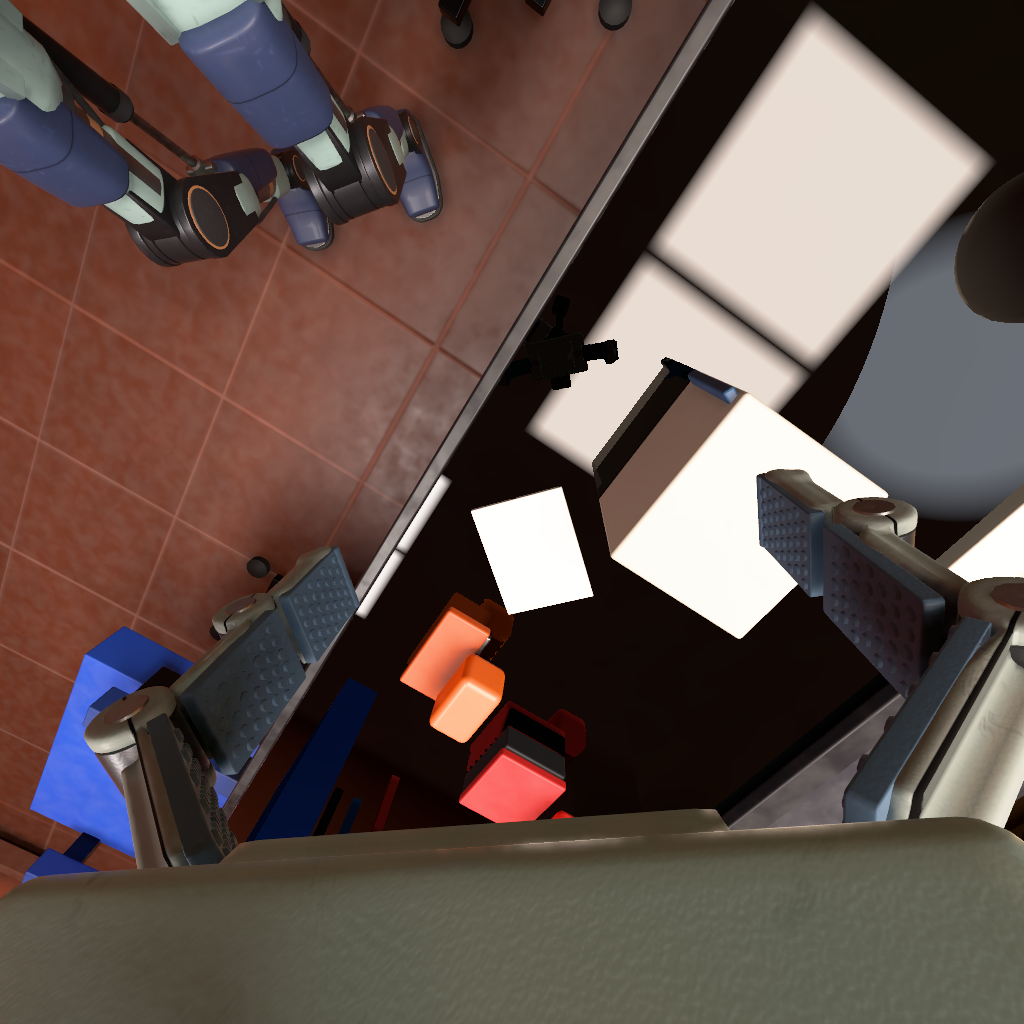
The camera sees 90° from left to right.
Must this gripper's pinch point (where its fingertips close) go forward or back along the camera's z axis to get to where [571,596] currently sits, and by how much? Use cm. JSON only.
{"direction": "forward", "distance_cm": 33.8}

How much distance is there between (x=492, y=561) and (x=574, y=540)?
0.275 feet

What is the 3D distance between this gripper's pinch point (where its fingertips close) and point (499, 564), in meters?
0.335

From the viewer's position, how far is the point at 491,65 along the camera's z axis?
978mm

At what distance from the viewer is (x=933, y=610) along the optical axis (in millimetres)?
86

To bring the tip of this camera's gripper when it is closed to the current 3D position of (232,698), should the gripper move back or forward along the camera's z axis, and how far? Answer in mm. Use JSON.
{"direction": "back", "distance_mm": 51}

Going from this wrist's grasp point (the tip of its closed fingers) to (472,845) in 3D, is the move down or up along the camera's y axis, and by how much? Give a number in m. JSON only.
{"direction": "down", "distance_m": 0.022}

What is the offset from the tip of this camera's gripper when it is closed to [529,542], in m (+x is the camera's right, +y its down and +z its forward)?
(0.007, 0.019, 0.320)

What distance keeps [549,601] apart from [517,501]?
112mm

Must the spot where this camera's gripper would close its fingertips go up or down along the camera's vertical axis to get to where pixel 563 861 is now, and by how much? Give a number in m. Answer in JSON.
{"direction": "down", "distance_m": 0.018}

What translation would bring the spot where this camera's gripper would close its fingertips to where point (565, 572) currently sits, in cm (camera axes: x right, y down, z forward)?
(4.3, 4.9, 32.9)

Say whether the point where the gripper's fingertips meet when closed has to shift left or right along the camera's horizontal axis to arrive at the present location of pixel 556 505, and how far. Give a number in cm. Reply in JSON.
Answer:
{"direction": "right", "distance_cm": 3.2}

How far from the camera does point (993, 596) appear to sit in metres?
0.082

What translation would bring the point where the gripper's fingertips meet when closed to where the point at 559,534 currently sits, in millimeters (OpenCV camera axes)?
(36, 11, 314)

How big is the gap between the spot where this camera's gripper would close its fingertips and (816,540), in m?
0.080

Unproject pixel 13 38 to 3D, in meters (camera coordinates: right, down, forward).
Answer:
(-0.452, -0.429, 0.457)

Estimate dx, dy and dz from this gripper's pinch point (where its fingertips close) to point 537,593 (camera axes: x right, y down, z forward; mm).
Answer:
(16, 71, 340)

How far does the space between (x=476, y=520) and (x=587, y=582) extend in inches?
4.96

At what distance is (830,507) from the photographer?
123 mm

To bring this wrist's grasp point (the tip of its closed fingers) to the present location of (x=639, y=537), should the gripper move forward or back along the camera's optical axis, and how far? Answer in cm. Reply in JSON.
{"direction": "forward", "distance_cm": 18.2}
